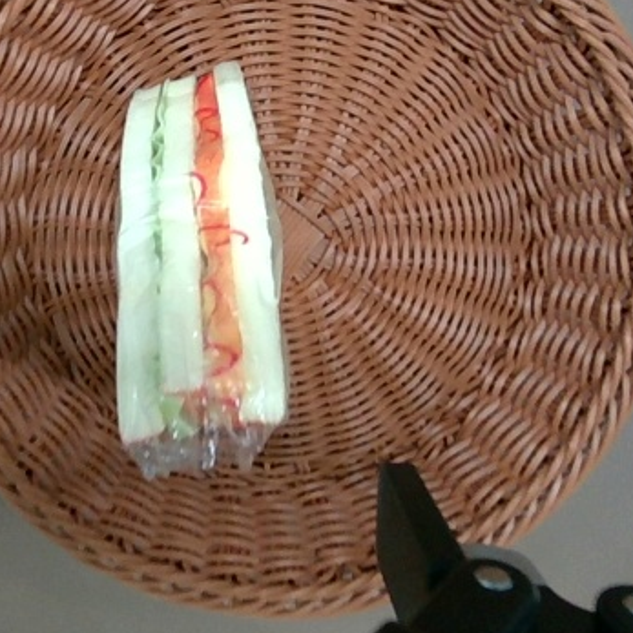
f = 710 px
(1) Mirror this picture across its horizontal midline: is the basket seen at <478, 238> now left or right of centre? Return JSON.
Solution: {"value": "right"}
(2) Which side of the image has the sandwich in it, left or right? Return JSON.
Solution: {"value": "left"}
